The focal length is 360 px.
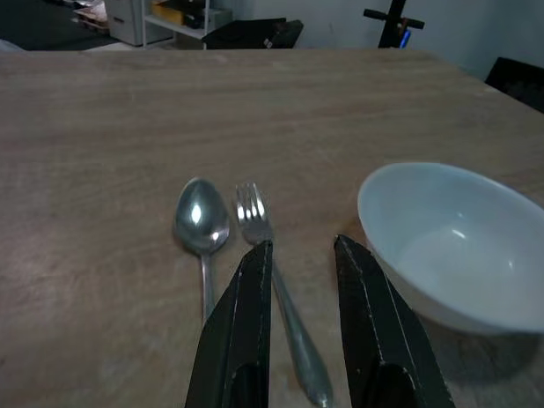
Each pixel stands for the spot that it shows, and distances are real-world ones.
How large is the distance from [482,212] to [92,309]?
0.283 meters

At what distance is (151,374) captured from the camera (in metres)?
0.179

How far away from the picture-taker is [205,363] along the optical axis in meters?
0.067

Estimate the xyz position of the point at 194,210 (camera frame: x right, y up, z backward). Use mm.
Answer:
(-56, -4, -256)

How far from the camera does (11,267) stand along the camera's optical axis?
0.215 meters

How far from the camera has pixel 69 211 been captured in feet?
0.845

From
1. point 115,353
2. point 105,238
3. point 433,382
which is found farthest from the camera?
point 105,238

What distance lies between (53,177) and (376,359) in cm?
29.6

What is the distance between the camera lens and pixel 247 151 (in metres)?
0.349

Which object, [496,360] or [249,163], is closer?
[496,360]

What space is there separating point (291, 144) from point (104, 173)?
181 mm

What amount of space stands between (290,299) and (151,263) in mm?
93

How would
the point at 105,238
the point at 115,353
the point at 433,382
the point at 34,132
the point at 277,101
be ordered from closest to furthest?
the point at 433,382 < the point at 115,353 < the point at 105,238 < the point at 34,132 < the point at 277,101

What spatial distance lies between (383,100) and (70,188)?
0.407 meters

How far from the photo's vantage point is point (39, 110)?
357mm

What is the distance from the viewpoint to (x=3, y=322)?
0.190 m

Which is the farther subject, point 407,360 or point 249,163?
point 249,163

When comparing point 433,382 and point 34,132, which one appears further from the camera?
point 34,132

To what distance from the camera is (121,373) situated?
17.8 centimetres

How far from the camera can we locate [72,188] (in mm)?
277

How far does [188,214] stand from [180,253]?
2.9 cm

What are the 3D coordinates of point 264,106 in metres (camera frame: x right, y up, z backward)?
(-0.009, 0.119, -0.432)

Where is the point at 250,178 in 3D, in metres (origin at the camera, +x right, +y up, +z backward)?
(-0.019, 0.023, -0.315)
